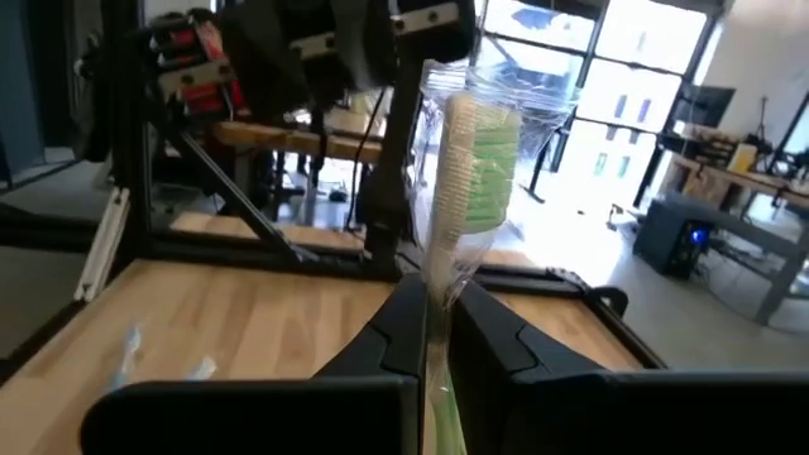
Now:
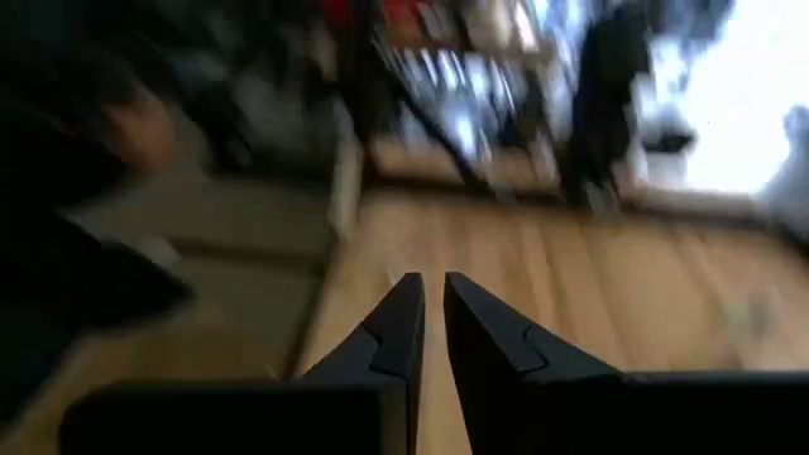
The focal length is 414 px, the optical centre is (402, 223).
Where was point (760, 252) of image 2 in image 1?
[561, 309]
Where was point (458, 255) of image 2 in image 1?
[234, 320]
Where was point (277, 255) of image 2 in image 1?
out of view
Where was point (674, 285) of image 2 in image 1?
hidden
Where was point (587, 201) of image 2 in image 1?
[396, 263]
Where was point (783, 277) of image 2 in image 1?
[579, 331]
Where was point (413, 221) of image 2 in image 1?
[192, 285]
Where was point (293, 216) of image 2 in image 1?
[23, 279]
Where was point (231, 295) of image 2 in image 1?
out of view
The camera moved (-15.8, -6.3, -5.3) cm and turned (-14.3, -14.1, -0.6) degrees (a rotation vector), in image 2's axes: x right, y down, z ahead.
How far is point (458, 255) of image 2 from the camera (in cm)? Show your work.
Match in image 1: (234, 320)
Lens distortion: small
Without the rotation = (234, 320) rotated by (14.3, 14.1, 0.6) degrees = (347, 211)
Shift in x = 347 − 458 = -111 px
Pixels from centre = 347 − 402 = -55 px
Depth = (focal length × move right − pixels from centre × move ahead) / shift = (414 × (-15.8) − (-55) × (-5.3)) / (-111) = (-6541.2 − 291.5) / (-111) = -6832.7 / (-111) = 61.6 cm
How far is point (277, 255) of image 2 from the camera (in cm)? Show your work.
Match in image 1: out of view, so can't triangulate
Depth by eye ≈ 58.0 cm
